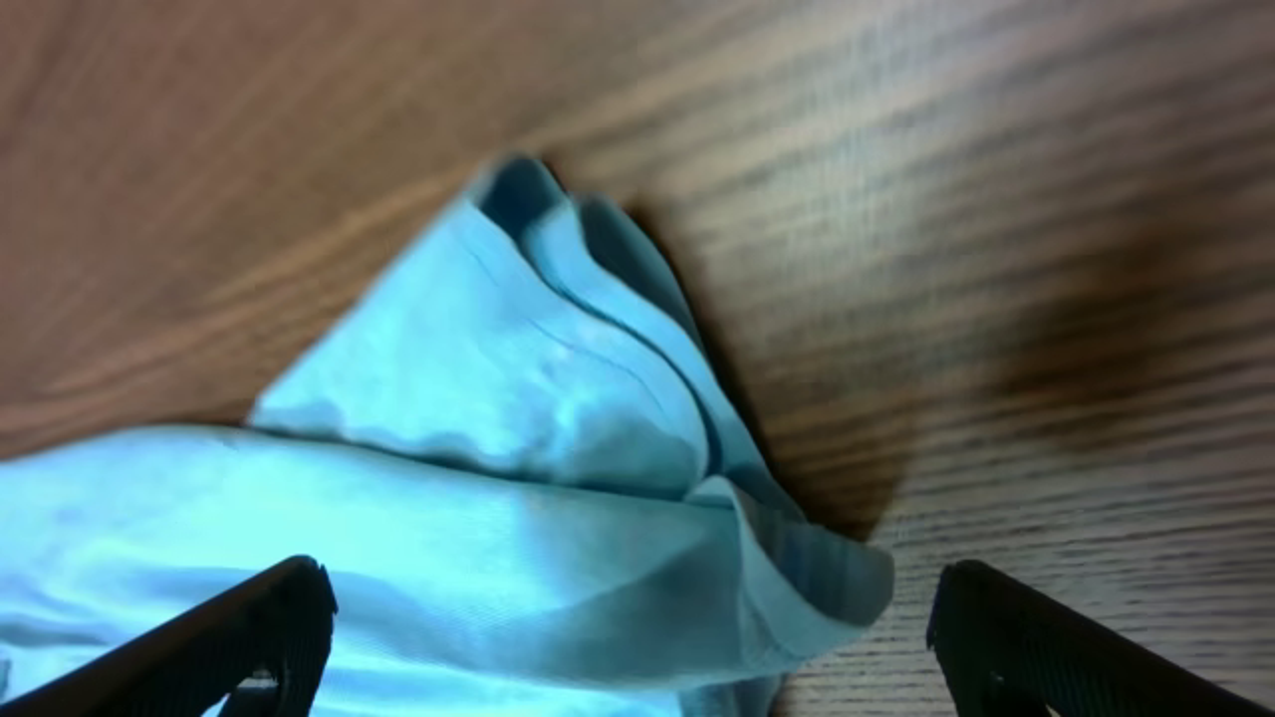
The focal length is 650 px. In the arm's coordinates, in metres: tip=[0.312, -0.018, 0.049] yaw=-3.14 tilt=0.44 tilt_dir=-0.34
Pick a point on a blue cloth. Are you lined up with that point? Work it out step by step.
Blue cloth: pixel (493, 451)
Spot straight below the gripper: (725, 461)
Gap right in the picture ~ -0.059 m
Gap up in the picture ~ -0.008 m
Picture right, in the arm's axes = (cos(yaw), sin(yaw)) = (cos(-3.14), sin(-3.14)) = (-1.000, -0.002)
Picture up, in the arm's axes = (-sin(yaw), cos(yaw)) = (0.002, -1.000)
Move = gap right * picture right + gap up * picture up = -0.059 * (-1.000, -0.002) + (-0.008) * (0.002, -1.000) = (0.059, 0.008) m
Target = tip + move = (0.312, -0.018) + (0.059, 0.008) = (0.371, -0.010) m
Length of the move = sqrt(0.059**2 + 0.008**2) = 0.060 m
Lined up (within 0.02 m)? 0.060 >= 0.02, so no
